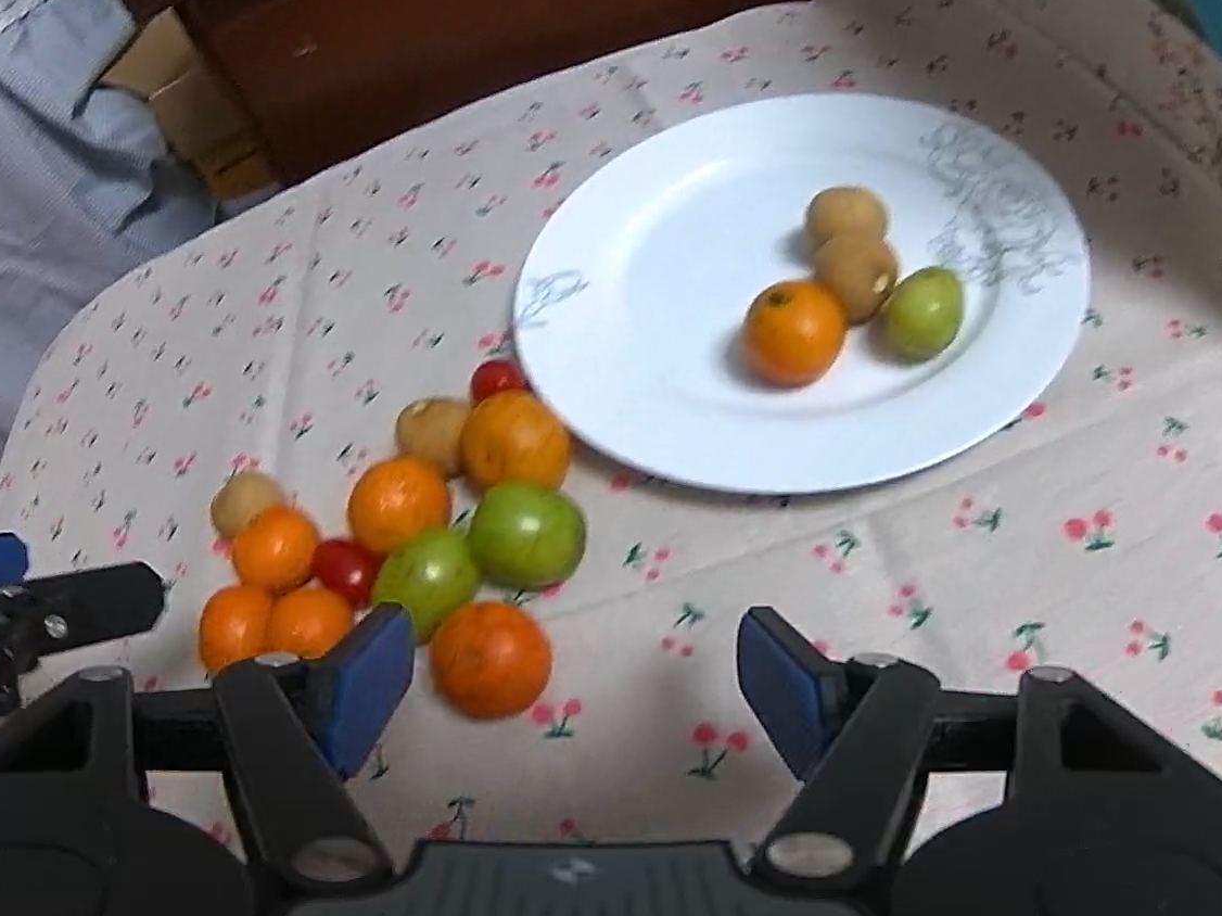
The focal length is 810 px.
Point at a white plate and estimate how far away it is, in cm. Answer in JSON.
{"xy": [638, 287], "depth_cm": 29.4}
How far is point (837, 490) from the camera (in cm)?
20.8
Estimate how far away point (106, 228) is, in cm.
60.9
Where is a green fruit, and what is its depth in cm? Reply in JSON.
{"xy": [530, 532], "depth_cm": 21.9}
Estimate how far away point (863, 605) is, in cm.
19.5
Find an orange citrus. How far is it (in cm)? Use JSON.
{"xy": [397, 497], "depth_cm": 24.0}
